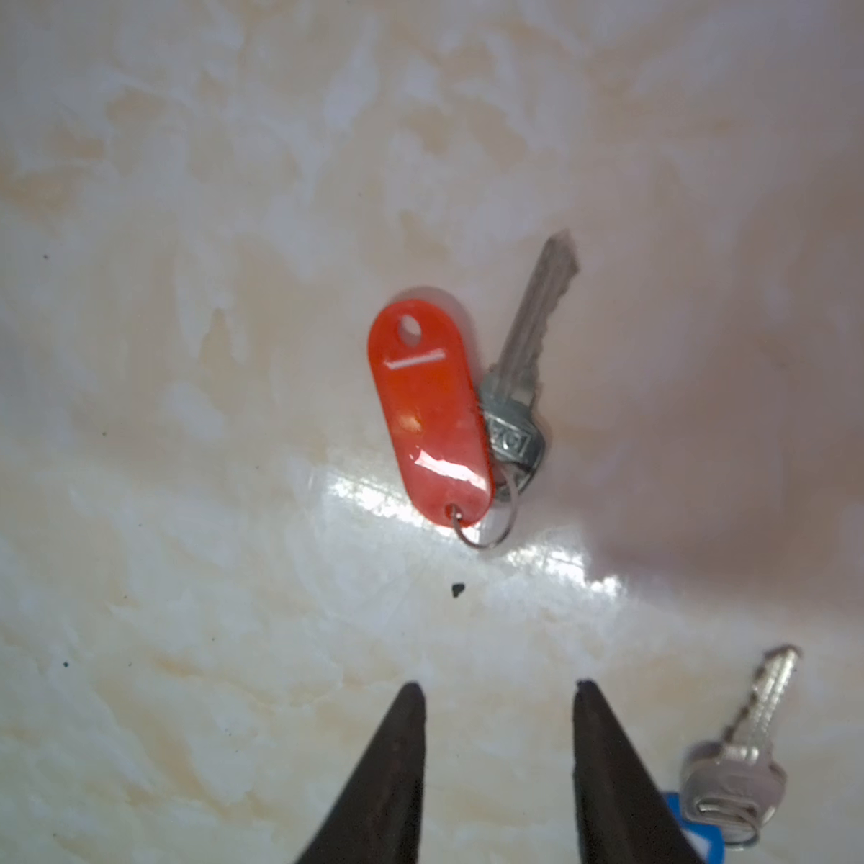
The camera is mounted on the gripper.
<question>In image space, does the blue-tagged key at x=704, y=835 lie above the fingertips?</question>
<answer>no</answer>
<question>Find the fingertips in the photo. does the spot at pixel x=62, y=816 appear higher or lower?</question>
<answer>lower</answer>
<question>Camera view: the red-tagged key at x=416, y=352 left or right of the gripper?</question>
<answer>left</answer>
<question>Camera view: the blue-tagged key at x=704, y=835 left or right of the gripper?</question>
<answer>right</answer>
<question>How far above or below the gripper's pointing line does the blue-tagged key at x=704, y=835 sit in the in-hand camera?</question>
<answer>down: 5.9 cm</answer>
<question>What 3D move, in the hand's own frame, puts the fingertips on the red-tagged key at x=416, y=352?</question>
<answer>left: 1.5 cm, up: 5.6 cm, forward: 3.8 cm</answer>
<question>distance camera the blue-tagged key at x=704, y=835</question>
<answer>12.7 cm</answer>
